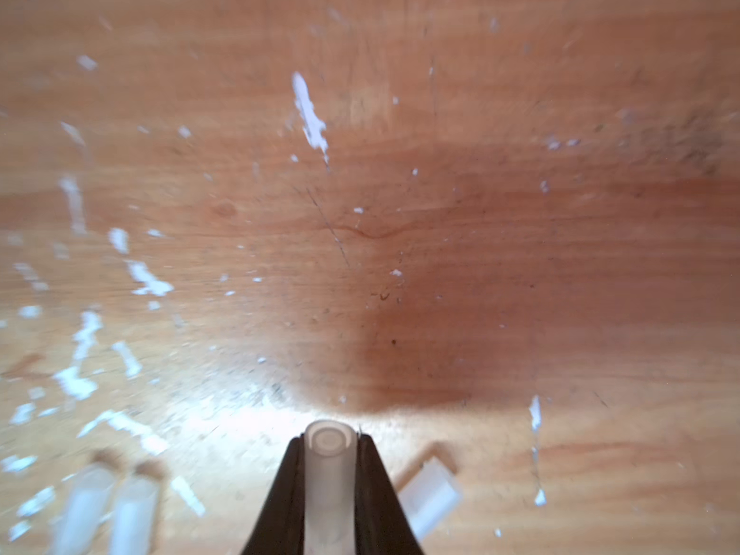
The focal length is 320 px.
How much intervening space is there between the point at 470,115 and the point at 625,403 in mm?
119

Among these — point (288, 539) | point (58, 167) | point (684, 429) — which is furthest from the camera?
point (684, 429)

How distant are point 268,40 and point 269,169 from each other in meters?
0.045

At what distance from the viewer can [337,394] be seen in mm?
130

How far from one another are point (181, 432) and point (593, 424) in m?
0.167

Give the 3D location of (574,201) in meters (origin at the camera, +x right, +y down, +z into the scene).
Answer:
(0.074, -0.027, 0.128)

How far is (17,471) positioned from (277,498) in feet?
0.512

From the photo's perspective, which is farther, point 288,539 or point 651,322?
point 651,322

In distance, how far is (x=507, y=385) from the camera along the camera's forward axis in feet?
0.438

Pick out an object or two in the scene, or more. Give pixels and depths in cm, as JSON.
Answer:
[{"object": "stubby translucent colourless plastic cap", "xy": [328, 441], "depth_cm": 9.3}]

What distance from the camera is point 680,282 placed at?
0.133m

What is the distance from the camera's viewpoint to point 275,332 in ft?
0.416

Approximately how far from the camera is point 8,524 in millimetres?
129

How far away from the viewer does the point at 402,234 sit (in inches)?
4.94

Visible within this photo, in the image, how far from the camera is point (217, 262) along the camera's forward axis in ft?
0.402

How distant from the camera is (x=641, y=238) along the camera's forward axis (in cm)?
13.0

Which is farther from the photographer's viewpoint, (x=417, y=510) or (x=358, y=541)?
(x=417, y=510)

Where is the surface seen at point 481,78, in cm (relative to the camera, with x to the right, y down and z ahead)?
(4.0, -6.9, 12.1)
